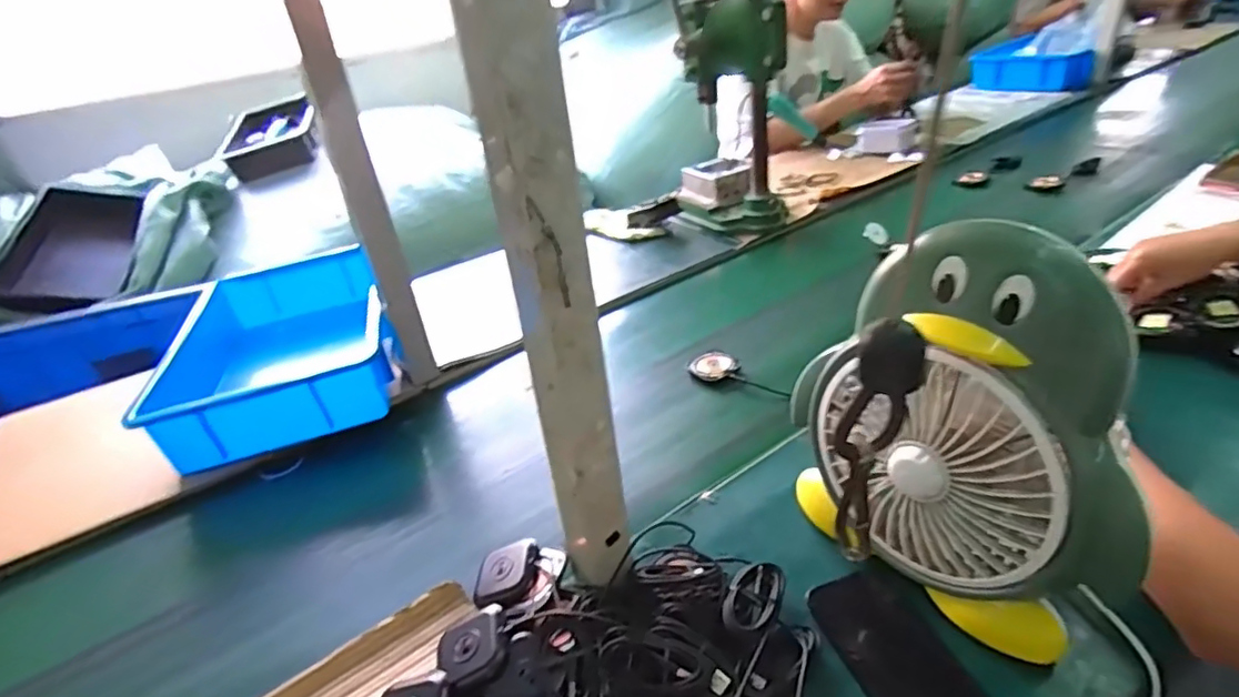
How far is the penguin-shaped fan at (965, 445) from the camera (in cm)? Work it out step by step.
Opposite edges: (968, 218), (968, 604)
Actual size ≈ 28.8 cm
Size in the image = 604 - 218 = 386 px
Focal length ≈ 650 px
Distance = focal length × actual size / size in the image = 650 × 28.8 / 386 = 48.5 cm
